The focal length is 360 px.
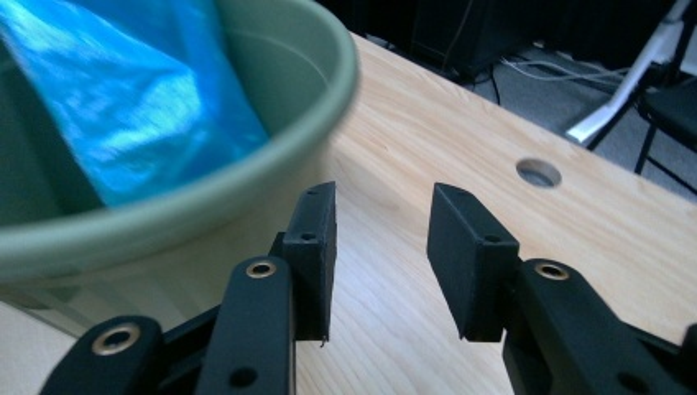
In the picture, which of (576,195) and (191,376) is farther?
(576,195)

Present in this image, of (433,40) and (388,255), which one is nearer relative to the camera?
(388,255)

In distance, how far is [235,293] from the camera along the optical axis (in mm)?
62

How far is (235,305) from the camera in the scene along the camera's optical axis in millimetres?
60

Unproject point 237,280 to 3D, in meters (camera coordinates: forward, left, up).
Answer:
(0.066, 0.020, -0.015)

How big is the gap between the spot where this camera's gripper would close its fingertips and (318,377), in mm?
187

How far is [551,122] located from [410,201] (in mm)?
1446

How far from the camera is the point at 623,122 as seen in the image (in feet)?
5.147

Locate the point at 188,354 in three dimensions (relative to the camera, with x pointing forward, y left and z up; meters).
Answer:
(0.063, 0.028, -0.028)

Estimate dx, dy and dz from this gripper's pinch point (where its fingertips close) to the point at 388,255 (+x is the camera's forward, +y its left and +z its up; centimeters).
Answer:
(21.1, -2.8, -4.7)

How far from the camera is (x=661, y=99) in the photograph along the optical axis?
852mm

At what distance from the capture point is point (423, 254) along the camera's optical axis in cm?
32.6

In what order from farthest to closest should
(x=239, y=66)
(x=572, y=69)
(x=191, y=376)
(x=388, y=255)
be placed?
(x=572, y=69) > (x=388, y=255) > (x=239, y=66) > (x=191, y=376)

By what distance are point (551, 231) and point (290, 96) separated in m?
0.279

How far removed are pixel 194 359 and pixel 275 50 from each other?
21.8cm

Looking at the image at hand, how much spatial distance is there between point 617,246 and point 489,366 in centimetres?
18.9

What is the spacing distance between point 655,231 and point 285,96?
14.86 inches

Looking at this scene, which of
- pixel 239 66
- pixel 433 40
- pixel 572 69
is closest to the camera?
pixel 239 66

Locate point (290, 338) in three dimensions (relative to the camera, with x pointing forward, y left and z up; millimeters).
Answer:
(53, 9, -21)

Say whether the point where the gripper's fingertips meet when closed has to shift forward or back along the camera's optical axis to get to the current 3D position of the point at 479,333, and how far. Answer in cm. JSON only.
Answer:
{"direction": "back", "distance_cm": 3.3}

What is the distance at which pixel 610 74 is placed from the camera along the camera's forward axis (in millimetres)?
1725

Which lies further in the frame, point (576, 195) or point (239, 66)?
point (576, 195)

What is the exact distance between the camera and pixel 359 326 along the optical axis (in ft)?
0.911

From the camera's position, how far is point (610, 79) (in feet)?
5.642

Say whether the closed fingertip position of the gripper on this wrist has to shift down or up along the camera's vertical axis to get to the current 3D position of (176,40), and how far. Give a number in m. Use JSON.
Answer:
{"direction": "up", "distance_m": 0.100}

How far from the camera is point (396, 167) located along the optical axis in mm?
405

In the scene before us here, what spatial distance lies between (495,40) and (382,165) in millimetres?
1506
